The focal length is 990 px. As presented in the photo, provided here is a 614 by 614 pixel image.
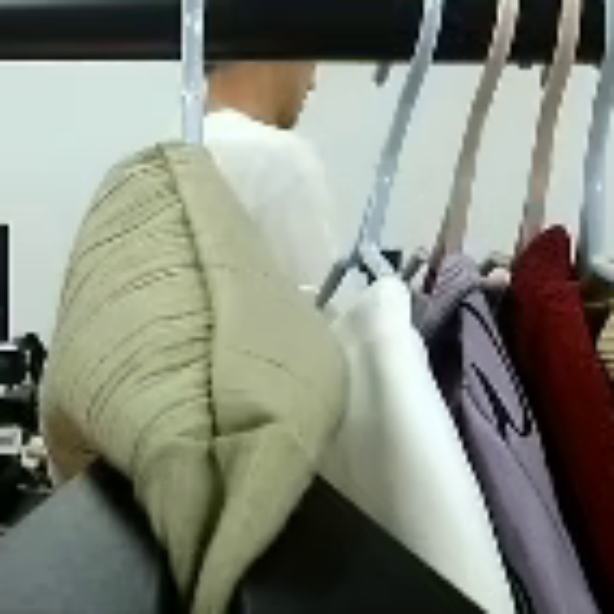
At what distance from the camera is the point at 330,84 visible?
3.413m

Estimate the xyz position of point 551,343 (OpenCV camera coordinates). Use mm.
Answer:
(82, 13, 346)

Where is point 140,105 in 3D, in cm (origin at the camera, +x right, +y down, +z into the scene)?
(-65.3, -79.2, 386.5)

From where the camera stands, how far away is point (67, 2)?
19.18 inches

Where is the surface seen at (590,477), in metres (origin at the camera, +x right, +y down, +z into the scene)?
(0.089, 0.054, 0.325)

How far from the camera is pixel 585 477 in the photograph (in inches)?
12.83

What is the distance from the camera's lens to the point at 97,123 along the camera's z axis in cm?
387.9

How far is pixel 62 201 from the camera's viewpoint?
391.1cm

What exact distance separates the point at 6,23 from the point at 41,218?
3567mm

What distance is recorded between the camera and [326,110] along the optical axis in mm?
3418

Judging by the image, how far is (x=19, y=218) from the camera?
3930 millimetres

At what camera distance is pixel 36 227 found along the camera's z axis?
12.887ft

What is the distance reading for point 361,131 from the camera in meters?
3.412

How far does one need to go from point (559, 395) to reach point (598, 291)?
1.94 inches
